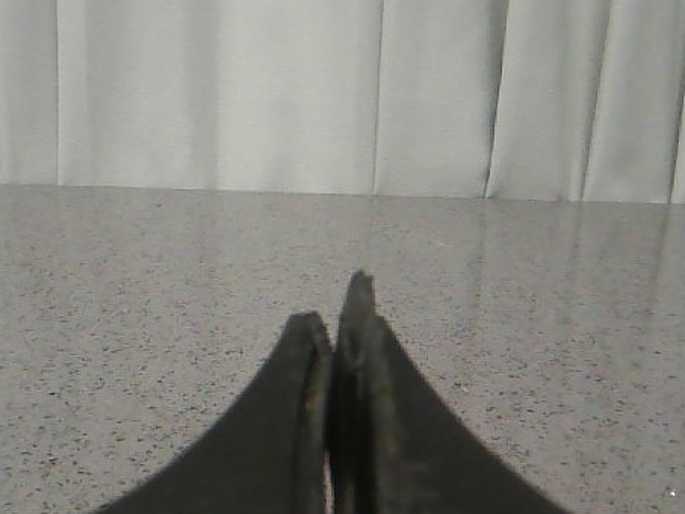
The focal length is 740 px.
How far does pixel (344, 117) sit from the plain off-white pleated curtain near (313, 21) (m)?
0.098 m or so.
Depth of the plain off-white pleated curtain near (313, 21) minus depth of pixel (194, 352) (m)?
It's 0.300 m deeper.
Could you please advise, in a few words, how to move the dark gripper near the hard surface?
Slowly, without scraping the surface.
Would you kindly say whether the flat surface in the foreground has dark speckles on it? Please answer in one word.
Yes
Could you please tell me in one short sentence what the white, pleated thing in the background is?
It is a white curtain.
